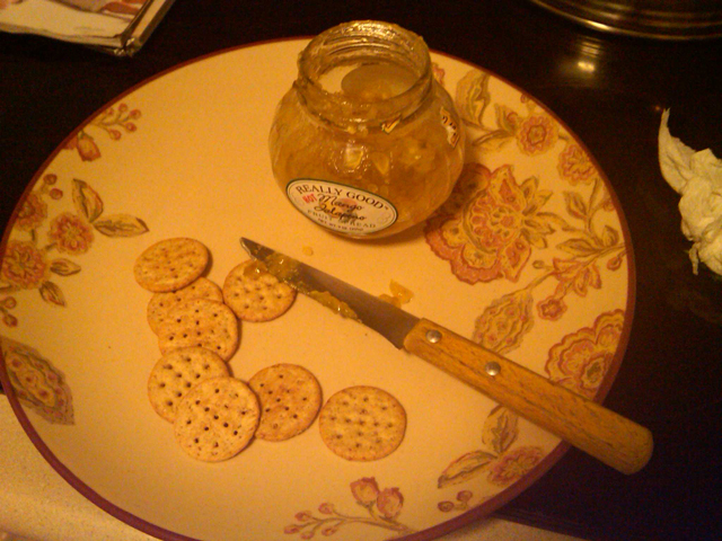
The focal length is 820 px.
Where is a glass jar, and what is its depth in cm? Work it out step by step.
Location: (367, 133)
Endpoints: (364, 23), (369, 237)
Apparent span = √((369 - 364)² + (237 - 23)²) = 214 px
Real span ≈ 9.3 cm
Distance from the camera = focal length × real span / apparent span = 820 × 9.3 / 214 = 35.6 cm
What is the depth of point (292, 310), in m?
0.377
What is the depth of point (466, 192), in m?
0.406
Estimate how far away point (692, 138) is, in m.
0.441
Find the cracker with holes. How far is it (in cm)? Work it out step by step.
Location: (217, 419)
Endpoints: (184, 450), (249, 388)
Apparent span = √((249 - 184)² + (450 - 388)²) = 90 px
Real span ≈ 3.8 cm
Distance from the camera = focal length × real span / apparent span = 820 × 3.8 / 90 = 34.6 cm
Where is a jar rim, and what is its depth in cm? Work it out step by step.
Location: (368, 44)
Endpoints: (298, 65), (431, 71)
Apparent span = √((431 - 298)² + (71 - 65)²) = 133 px
Real span ≈ 5.8 cm
Distance from the camera = focal length × real span / apparent span = 820 × 5.8 / 133 = 35.8 cm
